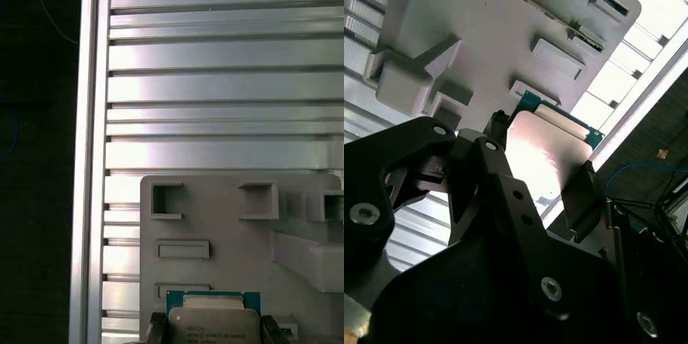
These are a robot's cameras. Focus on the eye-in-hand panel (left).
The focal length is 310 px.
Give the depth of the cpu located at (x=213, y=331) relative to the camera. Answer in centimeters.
14.3 cm
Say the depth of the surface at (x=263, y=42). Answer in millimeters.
368 mm
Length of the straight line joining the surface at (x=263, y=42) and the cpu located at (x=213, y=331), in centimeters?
33.3 cm
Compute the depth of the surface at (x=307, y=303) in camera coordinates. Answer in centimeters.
33.5 cm
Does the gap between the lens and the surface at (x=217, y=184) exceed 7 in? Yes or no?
Yes
